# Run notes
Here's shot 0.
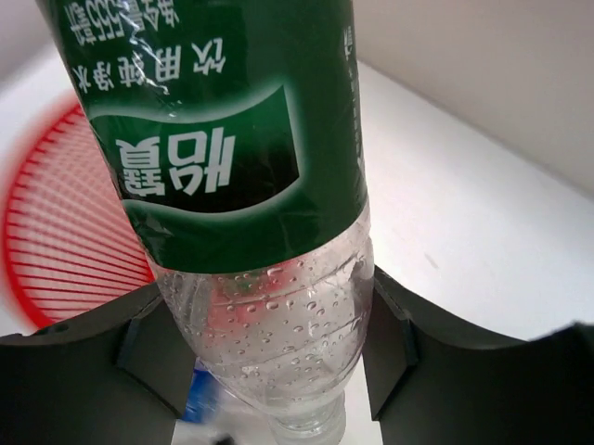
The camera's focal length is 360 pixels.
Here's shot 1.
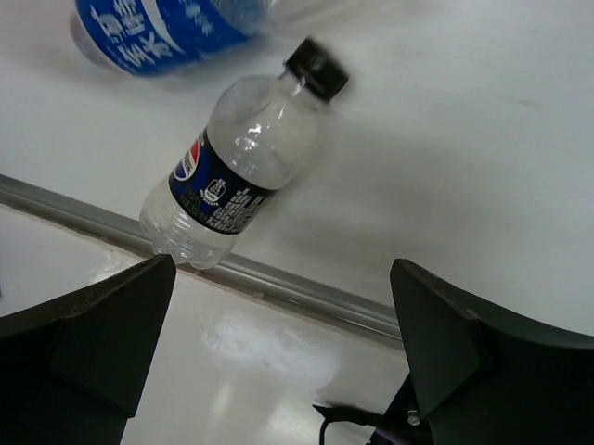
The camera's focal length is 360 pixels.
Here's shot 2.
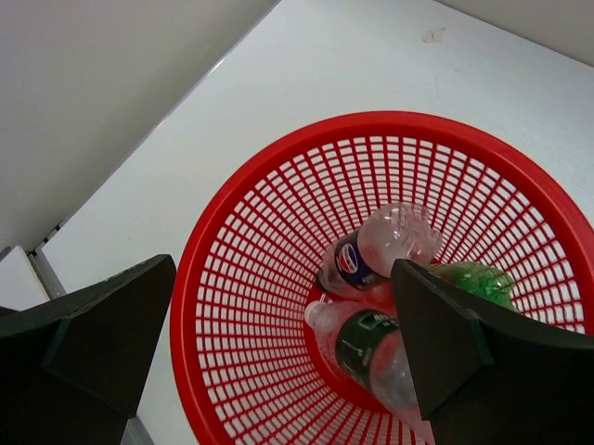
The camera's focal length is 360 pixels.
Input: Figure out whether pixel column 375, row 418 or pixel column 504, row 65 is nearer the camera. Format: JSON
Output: {"result": "pixel column 375, row 418"}
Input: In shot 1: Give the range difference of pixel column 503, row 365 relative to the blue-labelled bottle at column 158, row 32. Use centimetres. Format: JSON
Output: {"result_cm": -9.5}
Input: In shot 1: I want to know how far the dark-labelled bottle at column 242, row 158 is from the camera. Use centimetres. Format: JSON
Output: {"result_cm": 19.1}
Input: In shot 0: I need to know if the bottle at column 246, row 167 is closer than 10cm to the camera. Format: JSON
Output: {"result": true}
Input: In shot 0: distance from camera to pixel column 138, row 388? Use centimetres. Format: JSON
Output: {"result_cm": 6.8}
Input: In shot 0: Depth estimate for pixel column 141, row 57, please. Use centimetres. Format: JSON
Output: {"result_cm": 6.2}
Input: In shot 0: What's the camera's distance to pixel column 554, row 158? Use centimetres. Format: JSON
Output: {"result_cm": 56.6}
